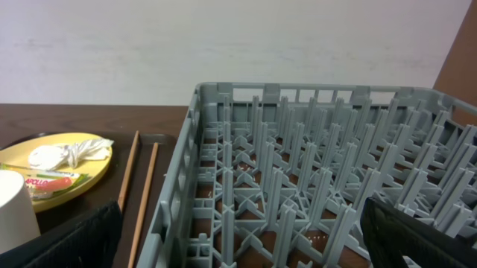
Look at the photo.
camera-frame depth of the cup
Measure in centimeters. 23.0
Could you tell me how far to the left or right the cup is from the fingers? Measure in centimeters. left 20.9
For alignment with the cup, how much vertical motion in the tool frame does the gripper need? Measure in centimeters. down 10.5
